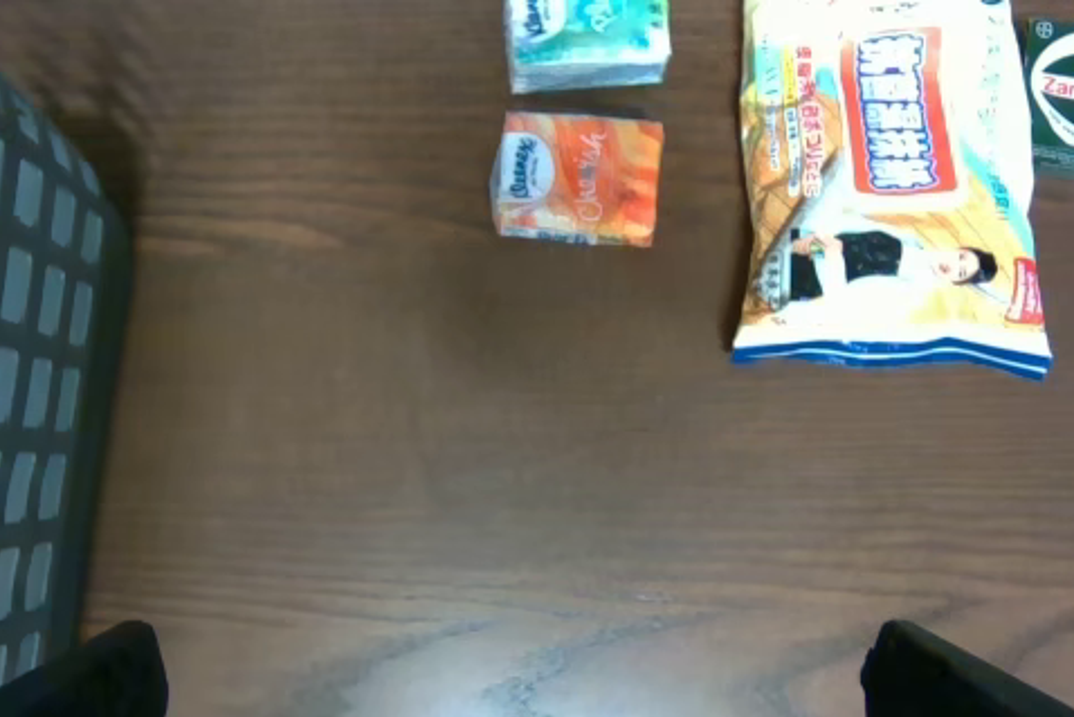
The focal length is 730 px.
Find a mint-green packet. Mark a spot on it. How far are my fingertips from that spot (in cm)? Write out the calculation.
Where the fingertips would meet: at (500, 664), depth ≈ 9.5 cm
Mint-green packet: at (587, 43), depth ≈ 32.9 cm
Ahead = object depth - fingertip depth = 32.9 - 9.5 = 23.4 cm
Right of the fingertips ≈ 3.7 cm
Down from the fingertips ≈ -19.8 cm
Total distance = sqrt(ahead^2 + right^2 + down^2) = sqrt(23.4^2 + 3.7^2 + (-19.8)^2) = 30.9 cm
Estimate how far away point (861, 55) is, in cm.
32.3
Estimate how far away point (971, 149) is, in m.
0.308
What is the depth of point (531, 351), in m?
0.344
